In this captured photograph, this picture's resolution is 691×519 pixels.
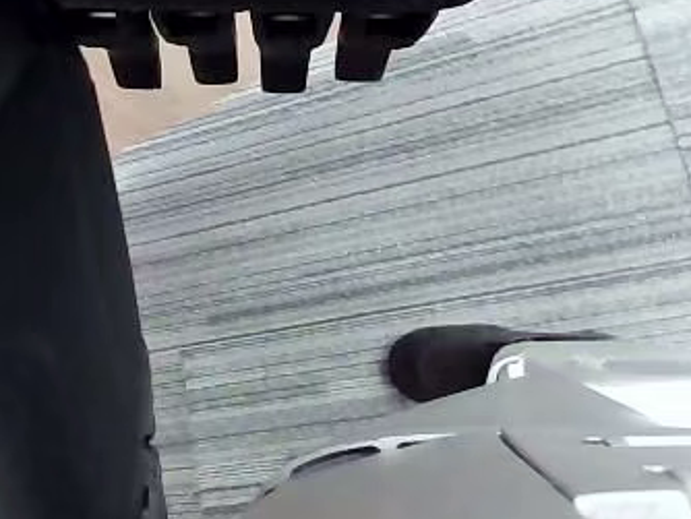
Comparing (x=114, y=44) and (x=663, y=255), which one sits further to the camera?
(x=663, y=255)

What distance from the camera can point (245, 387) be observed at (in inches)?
26.07

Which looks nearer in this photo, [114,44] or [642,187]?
[114,44]

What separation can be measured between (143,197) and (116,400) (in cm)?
66.8

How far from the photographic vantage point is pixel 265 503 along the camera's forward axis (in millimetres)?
103

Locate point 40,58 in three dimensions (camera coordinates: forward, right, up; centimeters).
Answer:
(5.9, -3.1, 2.1)

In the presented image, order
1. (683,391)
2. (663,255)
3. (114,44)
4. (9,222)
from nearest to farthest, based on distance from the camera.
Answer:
(9,222)
(114,44)
(683,391)
(663,255)

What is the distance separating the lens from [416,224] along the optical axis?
2.112ft

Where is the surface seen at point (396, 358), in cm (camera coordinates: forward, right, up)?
(62.8, 4.5, -9.1)

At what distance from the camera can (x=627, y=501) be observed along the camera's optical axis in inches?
3.66

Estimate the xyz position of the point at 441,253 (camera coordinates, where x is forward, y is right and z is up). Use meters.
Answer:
(0.637, 0.091, 0.009)

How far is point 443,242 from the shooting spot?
0.639 meters

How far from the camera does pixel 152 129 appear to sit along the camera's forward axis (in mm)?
669

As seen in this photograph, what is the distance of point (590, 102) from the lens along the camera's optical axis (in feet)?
2.048

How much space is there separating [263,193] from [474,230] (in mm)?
220

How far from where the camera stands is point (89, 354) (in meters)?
0.068

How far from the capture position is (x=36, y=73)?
5.8 centimetres

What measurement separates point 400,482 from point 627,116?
602 millimetres

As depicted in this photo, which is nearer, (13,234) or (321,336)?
(13,234)

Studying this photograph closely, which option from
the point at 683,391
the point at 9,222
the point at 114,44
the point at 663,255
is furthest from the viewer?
the point at 663,255

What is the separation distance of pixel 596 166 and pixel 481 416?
0.560 m

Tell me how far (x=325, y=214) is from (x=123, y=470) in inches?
23.20
